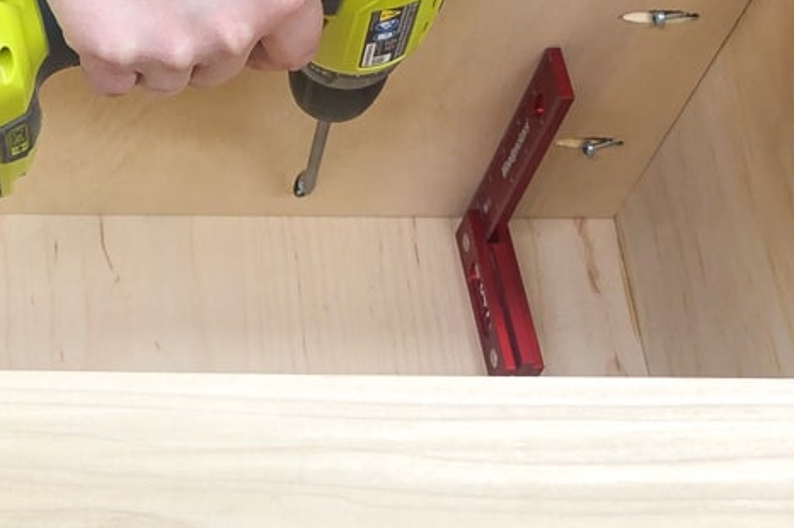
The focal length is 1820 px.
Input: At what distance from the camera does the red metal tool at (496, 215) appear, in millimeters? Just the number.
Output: 1011
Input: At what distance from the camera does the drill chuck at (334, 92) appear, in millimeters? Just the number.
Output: 877
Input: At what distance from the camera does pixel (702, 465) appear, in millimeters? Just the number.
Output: 658
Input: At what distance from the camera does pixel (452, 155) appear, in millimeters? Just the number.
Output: 1016
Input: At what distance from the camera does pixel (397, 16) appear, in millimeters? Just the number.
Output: 821
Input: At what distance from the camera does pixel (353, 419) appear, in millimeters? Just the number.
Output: 657
